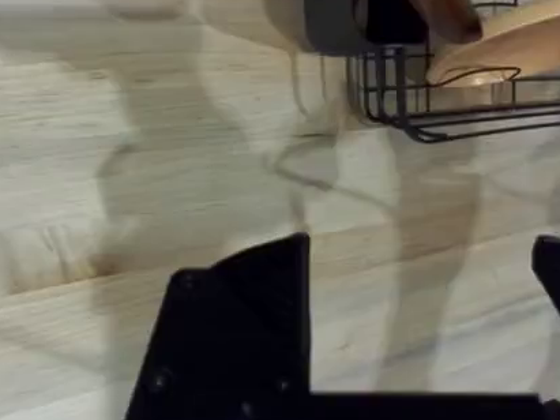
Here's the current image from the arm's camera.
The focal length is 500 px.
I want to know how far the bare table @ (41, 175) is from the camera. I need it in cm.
37.1 cm
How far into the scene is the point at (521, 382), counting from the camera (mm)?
617 mm
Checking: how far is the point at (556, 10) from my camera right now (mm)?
339 mm
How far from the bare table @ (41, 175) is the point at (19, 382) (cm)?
15.7 cm
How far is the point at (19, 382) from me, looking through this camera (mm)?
384 mm
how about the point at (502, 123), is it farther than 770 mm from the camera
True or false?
False
